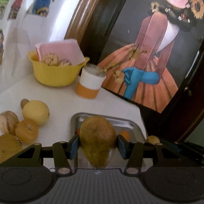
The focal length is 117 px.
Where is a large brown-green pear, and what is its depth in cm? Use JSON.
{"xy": [98, 139], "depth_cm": 12.1}
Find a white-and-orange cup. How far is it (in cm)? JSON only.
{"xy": [89, 81], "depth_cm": 36.0}
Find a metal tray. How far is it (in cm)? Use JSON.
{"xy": [130, 124], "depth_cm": 34.6}
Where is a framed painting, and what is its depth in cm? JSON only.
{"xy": [152, 62], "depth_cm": 62.7}
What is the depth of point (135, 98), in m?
0.775
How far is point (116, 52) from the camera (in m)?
0.624
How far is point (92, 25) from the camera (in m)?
0.467
